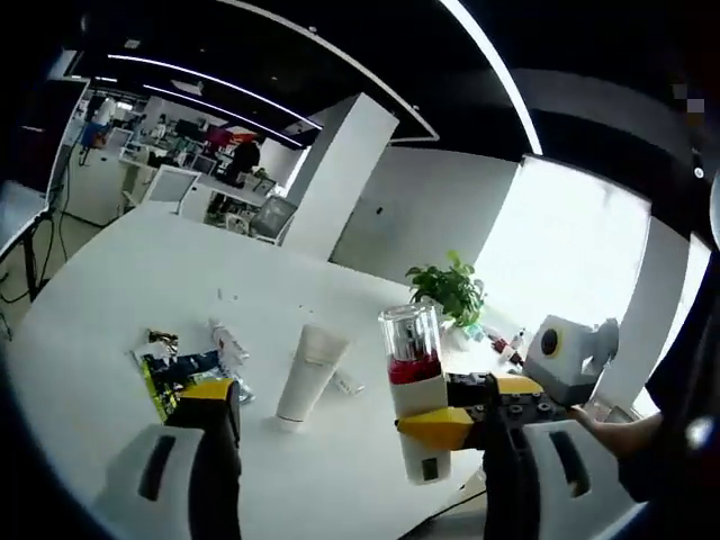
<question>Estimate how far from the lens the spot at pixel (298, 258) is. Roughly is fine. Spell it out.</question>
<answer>one hundred thirteen centimetres</answer>
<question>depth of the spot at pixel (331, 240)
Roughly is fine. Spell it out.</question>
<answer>three hundred twenty-five centimetres</answer>
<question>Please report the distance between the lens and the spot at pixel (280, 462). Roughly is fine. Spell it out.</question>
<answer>twenty-two centimetres</answer>
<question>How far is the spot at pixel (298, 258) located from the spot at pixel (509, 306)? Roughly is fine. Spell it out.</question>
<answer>two hundred nine centimetres</answer>
